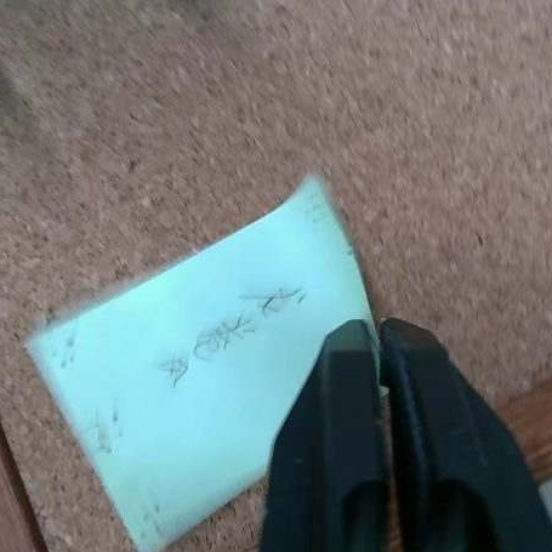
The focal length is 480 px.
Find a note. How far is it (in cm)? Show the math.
Location: (175, 379)
Edges: (83, 450), (365, 289)
Apparent size = sqrt((365 - 83)^2 + (450 - 289)^2) = 325 px
Physical size: about 7.1 cm
Depth = focal length * physical size / apparent size = 480 * 7.1 / 325 = 10.5 cm
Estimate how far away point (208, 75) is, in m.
0.123
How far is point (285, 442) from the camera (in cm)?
6.7
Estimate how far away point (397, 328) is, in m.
0.096
